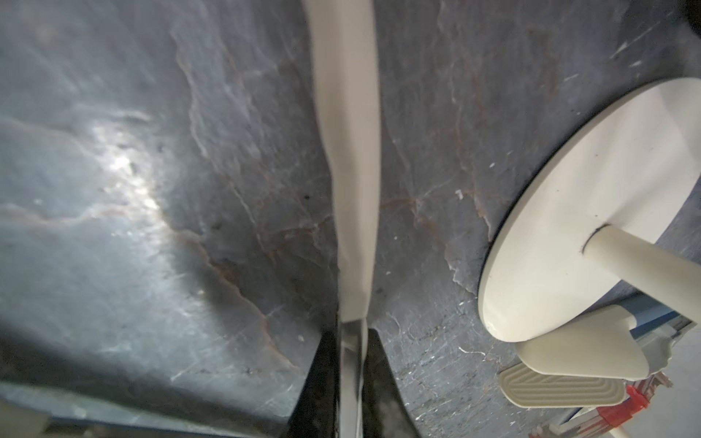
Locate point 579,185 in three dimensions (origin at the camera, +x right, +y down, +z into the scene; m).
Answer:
(0.092, -0.009, 0.098)

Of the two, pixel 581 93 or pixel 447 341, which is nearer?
pixel 581 93

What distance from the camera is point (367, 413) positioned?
0.061 metres

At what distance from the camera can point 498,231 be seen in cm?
10.1

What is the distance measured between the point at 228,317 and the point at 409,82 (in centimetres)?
8.0

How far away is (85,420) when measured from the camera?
0.072m

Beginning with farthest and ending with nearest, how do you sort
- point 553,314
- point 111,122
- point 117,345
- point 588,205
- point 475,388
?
point 475,388 → point 553,314 → point 588,205 → point 117,345 → point 111,122

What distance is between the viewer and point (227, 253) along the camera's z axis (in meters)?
0.065

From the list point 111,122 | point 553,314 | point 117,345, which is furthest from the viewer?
point 553,314

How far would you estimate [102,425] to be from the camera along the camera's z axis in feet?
0.248

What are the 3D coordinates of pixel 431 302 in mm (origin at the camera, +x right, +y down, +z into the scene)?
(35, 38, 107)

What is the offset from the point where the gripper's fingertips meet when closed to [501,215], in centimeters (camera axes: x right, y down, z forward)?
(6.0, -4.8, 0.2)

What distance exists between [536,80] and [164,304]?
0.400 feet

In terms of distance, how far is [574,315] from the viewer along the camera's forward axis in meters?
0.161

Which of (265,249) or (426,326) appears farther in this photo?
(426,326)

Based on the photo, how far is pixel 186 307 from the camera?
6.8 cm

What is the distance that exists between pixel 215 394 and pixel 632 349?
238 mm

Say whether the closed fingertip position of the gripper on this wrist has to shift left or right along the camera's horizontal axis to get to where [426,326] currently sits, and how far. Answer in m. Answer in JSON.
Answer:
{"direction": "right", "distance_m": 0.036}

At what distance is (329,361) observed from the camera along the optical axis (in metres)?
0.076

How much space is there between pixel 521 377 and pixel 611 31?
19.3 centimetres

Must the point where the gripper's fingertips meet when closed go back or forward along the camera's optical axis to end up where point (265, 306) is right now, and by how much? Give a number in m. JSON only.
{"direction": "back", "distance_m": 0.018}

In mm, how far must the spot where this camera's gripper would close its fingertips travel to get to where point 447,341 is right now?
62

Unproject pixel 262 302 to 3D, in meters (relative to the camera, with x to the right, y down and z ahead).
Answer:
(-0.027, 0.027, 0.076)

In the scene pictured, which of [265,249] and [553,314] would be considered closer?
[265,249]

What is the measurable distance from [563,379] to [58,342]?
0.845 feet

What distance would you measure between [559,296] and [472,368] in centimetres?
6.5

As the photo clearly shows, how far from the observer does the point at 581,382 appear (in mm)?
168
